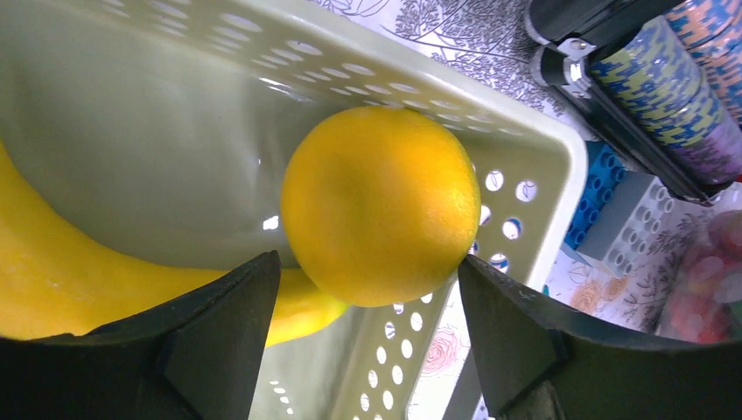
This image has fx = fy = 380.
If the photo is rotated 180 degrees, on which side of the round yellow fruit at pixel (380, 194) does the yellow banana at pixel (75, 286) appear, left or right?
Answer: right
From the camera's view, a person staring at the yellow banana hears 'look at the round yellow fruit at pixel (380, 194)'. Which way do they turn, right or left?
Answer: right
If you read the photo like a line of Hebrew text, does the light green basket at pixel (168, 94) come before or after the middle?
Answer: after
